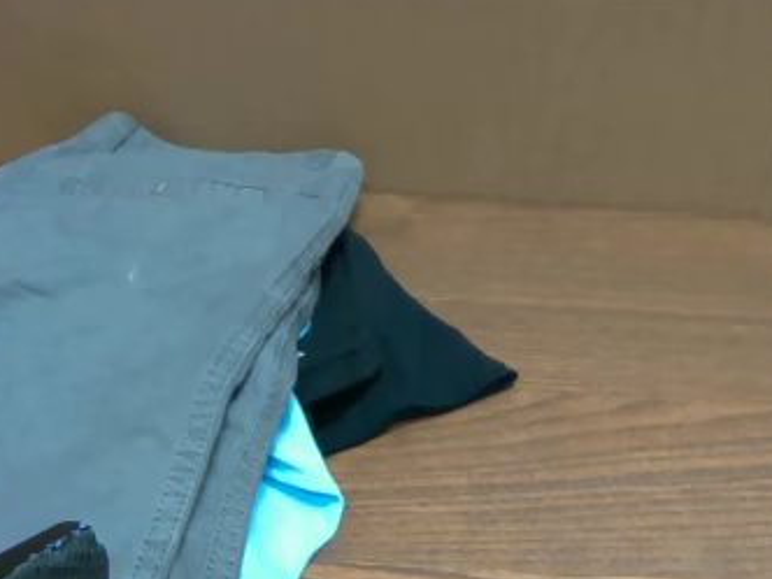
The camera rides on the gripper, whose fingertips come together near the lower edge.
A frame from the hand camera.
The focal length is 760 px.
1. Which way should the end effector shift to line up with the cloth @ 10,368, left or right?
Left.
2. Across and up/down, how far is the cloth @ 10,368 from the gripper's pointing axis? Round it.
20 cm to the left, then 10 cm down.
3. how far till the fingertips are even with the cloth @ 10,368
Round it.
21 cm.
